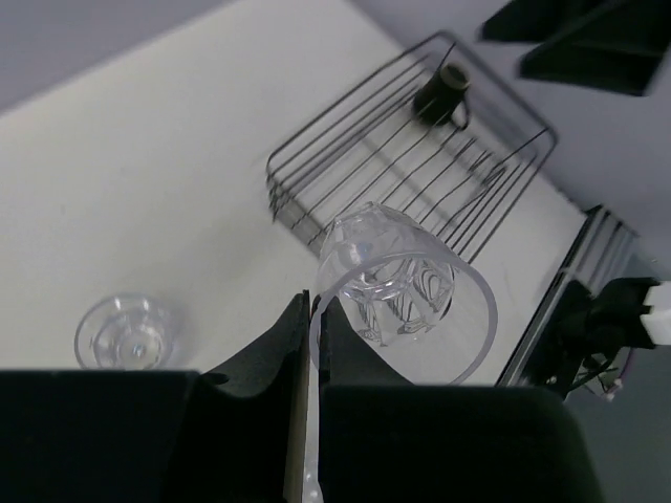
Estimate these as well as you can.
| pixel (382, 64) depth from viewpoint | 28 inches |
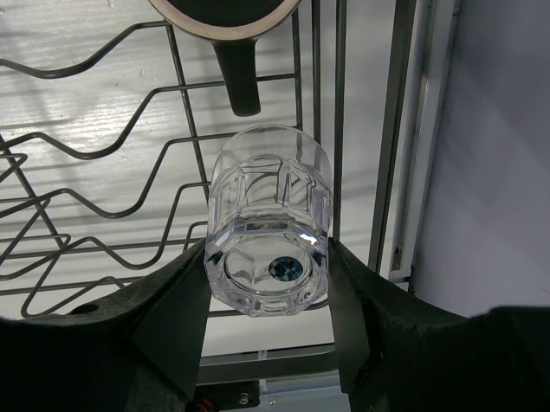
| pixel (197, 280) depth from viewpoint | 5 inches |
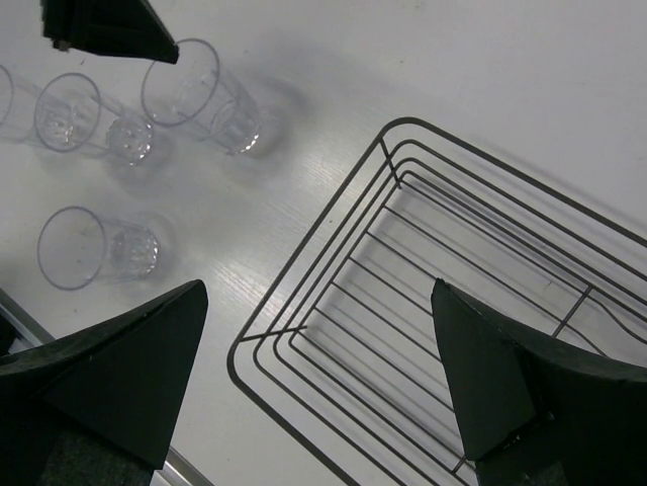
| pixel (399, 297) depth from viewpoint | 16 inches |
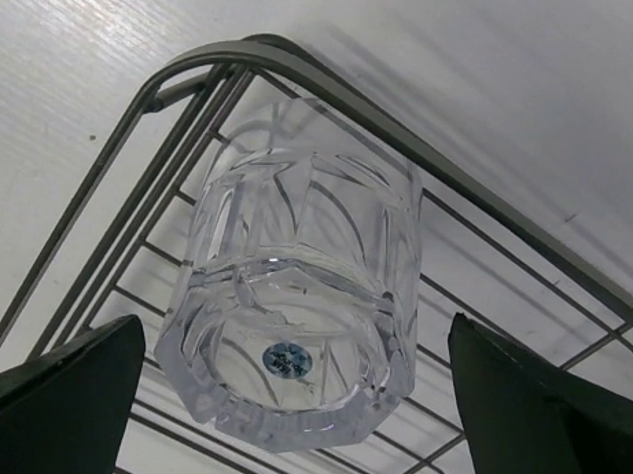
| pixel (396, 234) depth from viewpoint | 6 inches |
